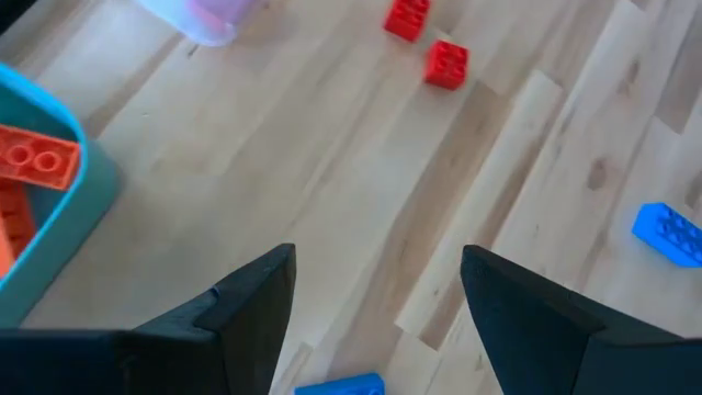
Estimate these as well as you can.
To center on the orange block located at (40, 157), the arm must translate left.
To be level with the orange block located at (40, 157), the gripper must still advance 0.13 m.
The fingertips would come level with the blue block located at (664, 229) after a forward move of 0.21 m.
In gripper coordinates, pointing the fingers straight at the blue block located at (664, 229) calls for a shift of 0.28 m to the right and 0.08 m down.
